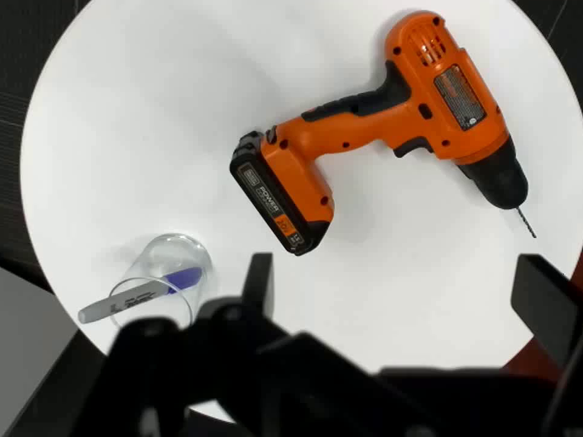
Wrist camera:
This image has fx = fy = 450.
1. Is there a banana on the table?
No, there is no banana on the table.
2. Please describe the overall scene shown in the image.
The image shows a round white tabletop viewed from above, holding an orange and black cordless drill and a transparent cup with a marker inside it. Dark parts of a gripper appear along the lower and right edges. The area around the table is mostly dark, with a grey surface in the lower left corner.
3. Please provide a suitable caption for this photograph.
A cordless drill and a marker in a clear cup rest on a round white table.
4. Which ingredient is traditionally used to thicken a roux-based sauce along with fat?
Wheat flour
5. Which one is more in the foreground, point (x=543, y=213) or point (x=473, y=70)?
point (x=473, y=70)
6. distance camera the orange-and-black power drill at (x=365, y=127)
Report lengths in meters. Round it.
around 0.37 m
